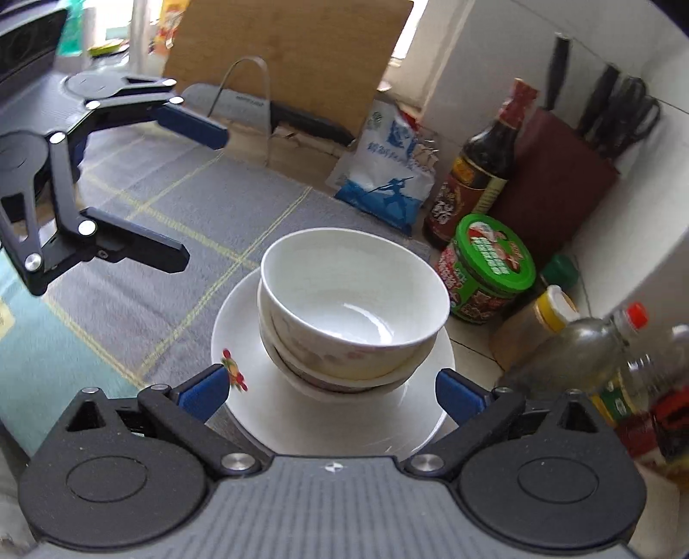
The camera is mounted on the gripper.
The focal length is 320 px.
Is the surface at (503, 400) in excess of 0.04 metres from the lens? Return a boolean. true
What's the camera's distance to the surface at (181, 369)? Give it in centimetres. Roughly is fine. 23 centimetres
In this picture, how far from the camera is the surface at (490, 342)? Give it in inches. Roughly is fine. 13 inches
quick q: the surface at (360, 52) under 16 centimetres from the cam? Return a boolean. false
